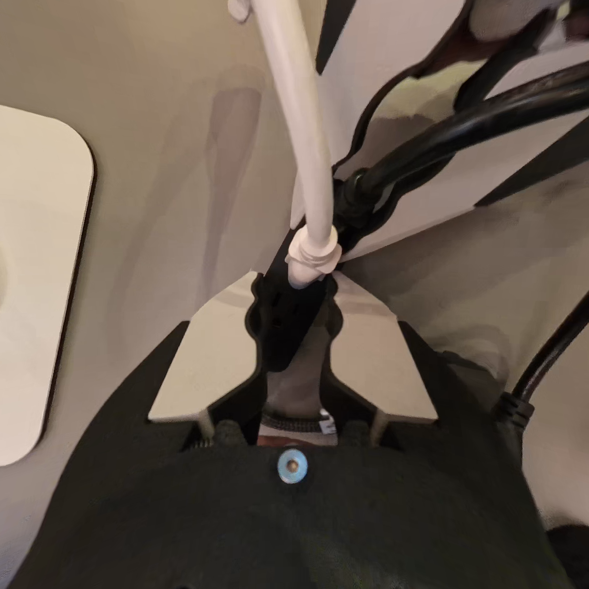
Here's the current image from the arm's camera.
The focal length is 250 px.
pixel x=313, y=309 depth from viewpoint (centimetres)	14.6
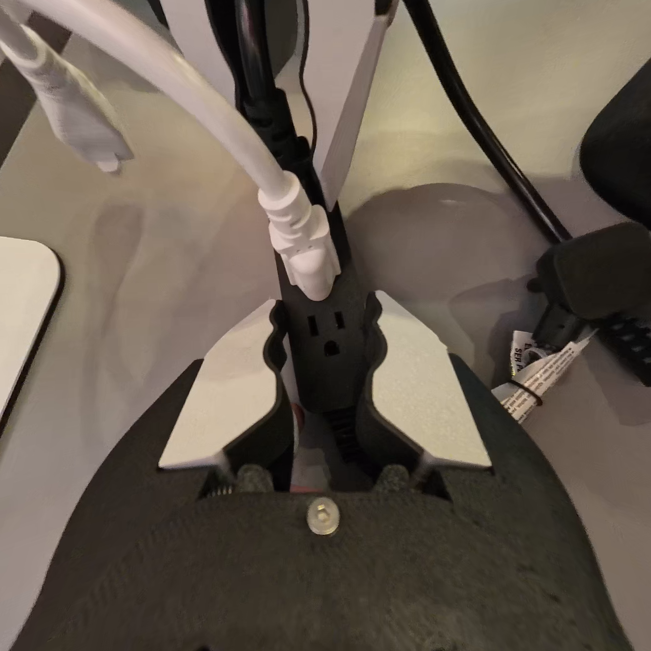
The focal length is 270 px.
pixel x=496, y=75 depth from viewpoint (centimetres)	19.0
